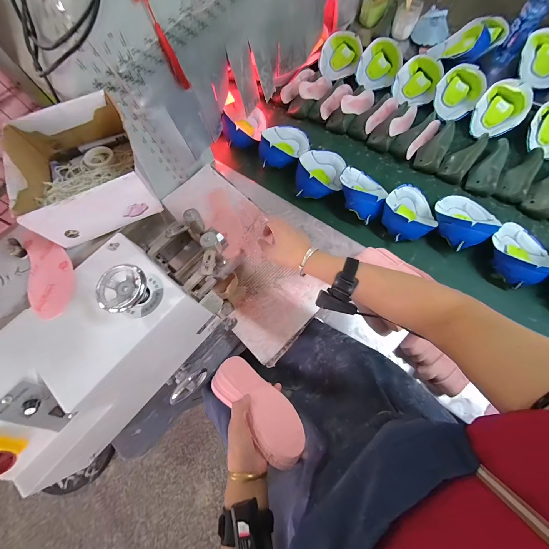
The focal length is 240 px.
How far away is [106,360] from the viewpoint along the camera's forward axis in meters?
0.343

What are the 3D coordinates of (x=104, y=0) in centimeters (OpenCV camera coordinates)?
(-28.5, -45.8, 40.9)

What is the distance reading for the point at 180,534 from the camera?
39.63 inches

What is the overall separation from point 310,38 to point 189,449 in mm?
1736

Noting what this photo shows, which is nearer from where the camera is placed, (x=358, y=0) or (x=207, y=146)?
(x=207, y=146)

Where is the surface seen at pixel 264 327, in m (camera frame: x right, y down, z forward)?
(-0.025, 0.132, 0.604)

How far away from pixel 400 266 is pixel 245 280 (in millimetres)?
386

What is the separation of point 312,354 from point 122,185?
0.503 metres

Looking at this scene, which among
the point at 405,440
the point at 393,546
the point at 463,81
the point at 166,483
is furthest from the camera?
the point at 166,483

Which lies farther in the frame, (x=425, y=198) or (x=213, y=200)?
(x=425, y=198)

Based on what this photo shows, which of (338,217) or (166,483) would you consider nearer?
(338,217)

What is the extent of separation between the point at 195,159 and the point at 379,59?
78.3 cm

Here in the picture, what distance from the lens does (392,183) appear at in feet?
2.577

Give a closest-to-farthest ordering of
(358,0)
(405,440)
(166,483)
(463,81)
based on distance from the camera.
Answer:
(405,440)
(463,81)
(358,0)
(166,483)

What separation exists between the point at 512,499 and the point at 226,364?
388mm

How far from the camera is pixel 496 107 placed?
0.813 m

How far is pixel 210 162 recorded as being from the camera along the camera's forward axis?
813 millimetres

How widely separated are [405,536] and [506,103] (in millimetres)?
1178

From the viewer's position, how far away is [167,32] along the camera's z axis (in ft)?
1.656

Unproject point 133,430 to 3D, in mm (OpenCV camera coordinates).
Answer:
(-329, 365, 572)

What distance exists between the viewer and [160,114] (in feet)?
1.928

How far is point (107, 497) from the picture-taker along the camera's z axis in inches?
42.12

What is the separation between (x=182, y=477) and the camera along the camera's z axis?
108.8cm
